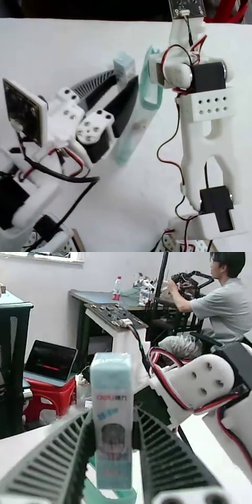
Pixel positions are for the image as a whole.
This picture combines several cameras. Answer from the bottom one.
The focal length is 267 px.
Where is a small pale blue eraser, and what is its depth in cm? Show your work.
Position in the image: (112, 415)
Endpoints: (93, 421), (132, 421)
Size in the image = 132 − 93 = 39 px
Real size ≈ 1.7 cm
Depth = focal length × real size ÷ size in the image = 267 × 1.7 ÷ 39 = 11.6 cm
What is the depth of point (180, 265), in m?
2.661
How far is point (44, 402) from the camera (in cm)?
133.6
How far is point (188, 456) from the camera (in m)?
0.100
